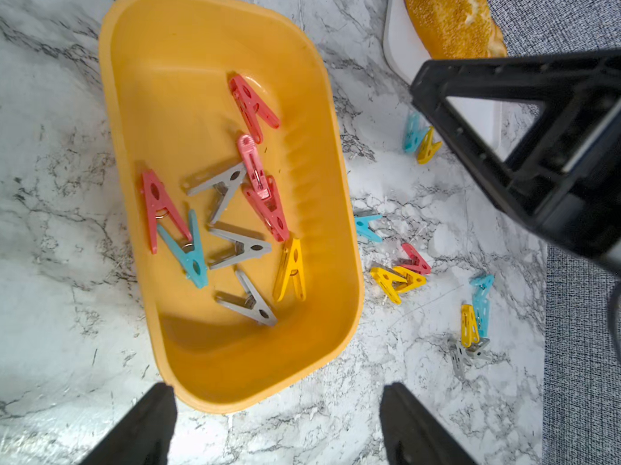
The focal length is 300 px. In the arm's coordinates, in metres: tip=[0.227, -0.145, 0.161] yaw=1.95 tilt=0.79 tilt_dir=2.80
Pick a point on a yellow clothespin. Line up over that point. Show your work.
Yellow clothespin: pixel (291, 252)
Spot straight below the gripper: (160, 319)
Offset right in the image ≈ 0.108 m
Offset up in the image ≈ 0.045 m
Image right, in the arm's axes = (cos(yaw), sin(yaw)) = (cos(1.95), sin(1.95)) = (-0.370, 0.929)
Image up, in the arm's axes = (-sin(yaw), cos(yaw)) = (-0.929, -0.370)
Move = offset right × image right + offset up × image up = 0.108 × (-0.370, 0.929) + 0.045 × (-0.929, -0.370) = (-0.082, 0.084) m
Target = tip + move = (0.227, -0.145) + (-0.082, 0.084) = (0.145, -0.061) m
Length of the move = √((-0.082)² + 0.084²) = 0.117 m
Already lined up (within 0.02 m)? 0.117 ≥ 0.02, so no
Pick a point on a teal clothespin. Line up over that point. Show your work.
Teal clothespin: pixel (190, 258)
Spot straight below the gripper: (160, 319)
Offset right in the image ≈ 0.018 m
Offset up in the image ≈ 0.041 m
Image right, in the arm's axes = (cos(yaw), sin(yaw)) = (cos(1.95), sin(1.95)) = (-0.370, 0.929)
Image up, in the arm's axes = (-sin(yaw), cos(yaw)) = (-0.929, -0.370)
Move = offset right × image right + offset up × image up = 0.018 × (-0.370, 0.929) + 0.041 × (-0.929, -0.370) = (-0.045, 0.002) m
Target = tip + move = (0.227, -0.145) + (-0.045, 0.002) = (0.182, -0.143) m
Length of the move = √((-0.045)² + 0.002²) = 0.045 m
Already lined up (within 0.02 m)? 0.045 ≥ 0.02, so no
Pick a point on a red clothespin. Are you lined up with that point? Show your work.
Red clothespin: pixel (253, 107)
Spot straight below the gripper: (160, 319)
Offset right in the image ≈ 0.070 m
Offset up in the image ≈ 0.162 m
Image right, in the arm's axes = (cos(yaw), sin(yaw)) = (cos(1.95), sin(1.95)) = (-0.370, 0.929)
Image up, in the arm's axes = (-sin(yaw), cos(yaw)) = (-0.929, -0.370)
Move = offset right × image right + offset up × image up = 0.070 × (-0.370, 0.929) + 0.162 × (-0.929, -0.370) = (-0.176, 0.005) m
Target = tip + move = (0.227, -0.145) + (-0.176, 0.005) = (0.051, -0.140) m
Length of the move = √((-0.176)² + 0.005²) = 0.176 m
Lined up (within 0.02 m)? 0.176 ≥ 0.02, so no
